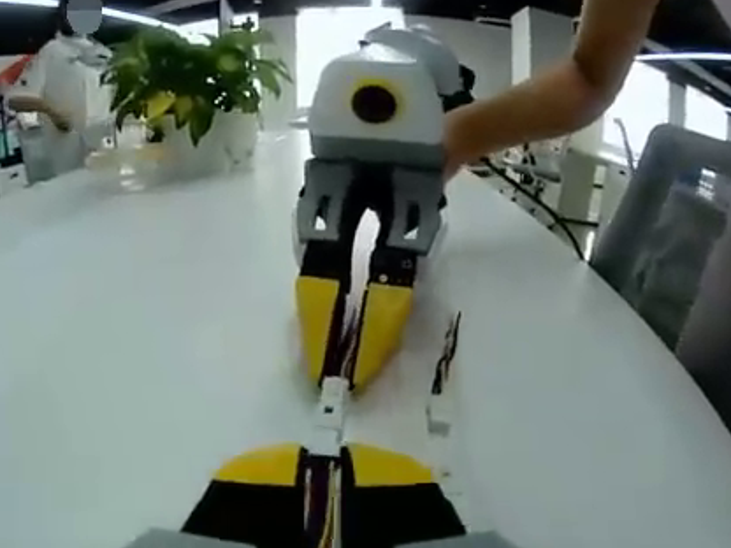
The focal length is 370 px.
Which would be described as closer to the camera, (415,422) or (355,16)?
(415,422)

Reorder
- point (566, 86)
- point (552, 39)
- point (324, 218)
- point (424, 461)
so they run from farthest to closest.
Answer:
point (552, 39)
point (566, 86)
point (324, 218)
point (424, 461)

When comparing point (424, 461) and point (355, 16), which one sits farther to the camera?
point (355, 16)

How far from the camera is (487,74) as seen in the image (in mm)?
4804

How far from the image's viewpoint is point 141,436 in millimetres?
126

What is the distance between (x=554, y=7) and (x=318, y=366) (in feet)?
18.99

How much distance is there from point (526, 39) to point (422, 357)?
5.42 metres

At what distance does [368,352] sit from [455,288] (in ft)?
0.39

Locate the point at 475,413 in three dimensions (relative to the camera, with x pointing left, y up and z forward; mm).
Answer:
(-51, -63, 156)

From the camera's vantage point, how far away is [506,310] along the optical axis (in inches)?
9.48

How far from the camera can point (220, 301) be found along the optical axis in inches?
9.27

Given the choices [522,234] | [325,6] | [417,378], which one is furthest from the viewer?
[325,6]

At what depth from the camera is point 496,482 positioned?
121 millimetres

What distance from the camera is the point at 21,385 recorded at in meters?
0.13

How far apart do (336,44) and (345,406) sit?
5721 millimetres

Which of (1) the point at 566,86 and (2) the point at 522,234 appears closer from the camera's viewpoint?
(1) the point at 566,86

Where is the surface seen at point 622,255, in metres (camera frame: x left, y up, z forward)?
(-0.249, 0.017, 0.292)

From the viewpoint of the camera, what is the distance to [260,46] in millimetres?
603

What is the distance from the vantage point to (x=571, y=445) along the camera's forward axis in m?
0.13

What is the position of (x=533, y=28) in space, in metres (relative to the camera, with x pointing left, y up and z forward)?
(-2.335, 3.226, 3.757)

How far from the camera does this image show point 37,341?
0.546ft

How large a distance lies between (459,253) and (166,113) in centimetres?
55.6

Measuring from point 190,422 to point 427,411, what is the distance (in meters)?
0.10
